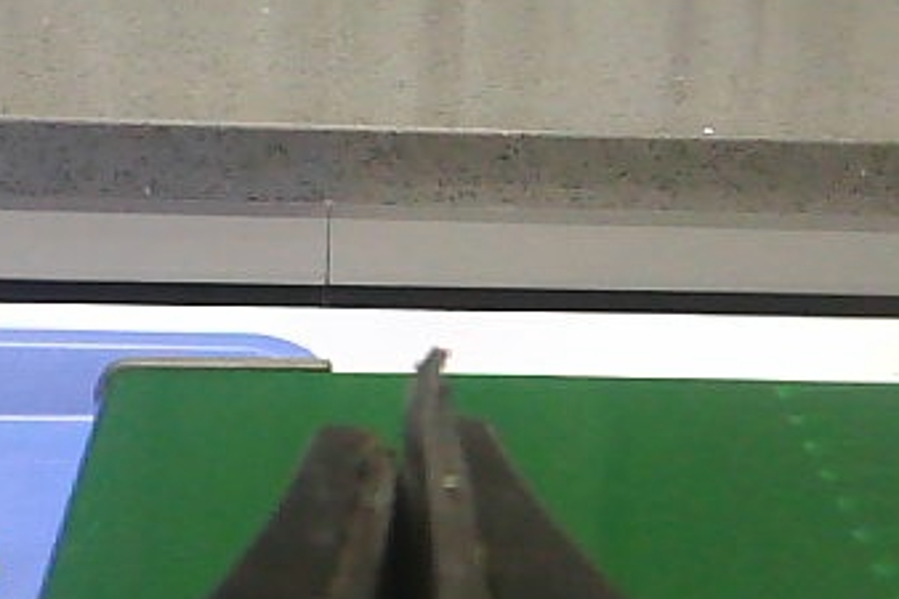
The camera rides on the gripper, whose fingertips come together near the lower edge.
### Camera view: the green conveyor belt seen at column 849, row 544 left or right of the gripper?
Right.

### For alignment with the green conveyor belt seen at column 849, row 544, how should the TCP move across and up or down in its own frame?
13.3 centimetres right / 14.9 centimetres down.

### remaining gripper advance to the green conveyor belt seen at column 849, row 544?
22.2 centimetres.

